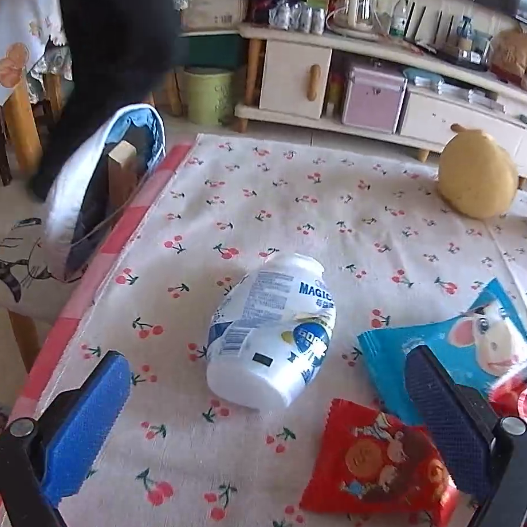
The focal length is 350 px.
> How broad is the crushed white plastic bottle at (270, 331)? Reply in plain English.
Side to side, the width of the crushed white plastic bottle at (270, 331) is about 5.9 cm.
> I need to know which of the yellow round fruit and the crushed white plastic bottle at (270, 331) is farther from the camera. Reply in plain English.
Between the crushed white plastic bottle at (270, 331) and the yellow round fruit, the one that lies farther from the camera is the yellow round fruit.
